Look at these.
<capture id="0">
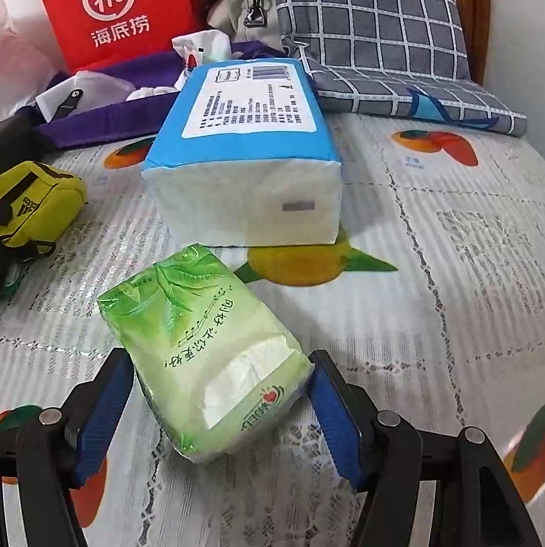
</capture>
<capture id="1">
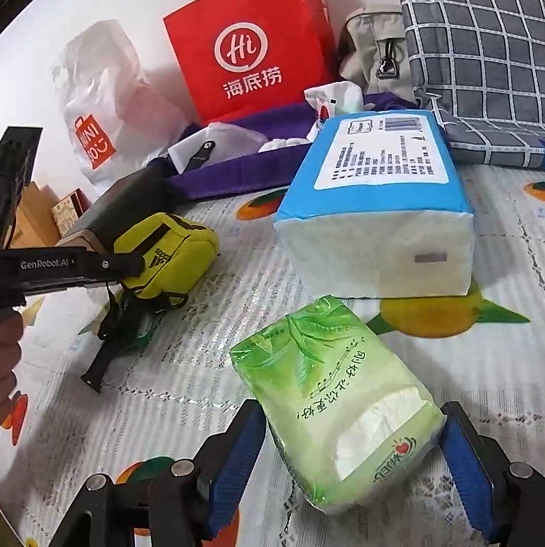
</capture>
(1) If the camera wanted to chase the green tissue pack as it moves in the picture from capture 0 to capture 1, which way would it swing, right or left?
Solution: right
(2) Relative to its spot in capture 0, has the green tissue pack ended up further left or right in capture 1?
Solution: right
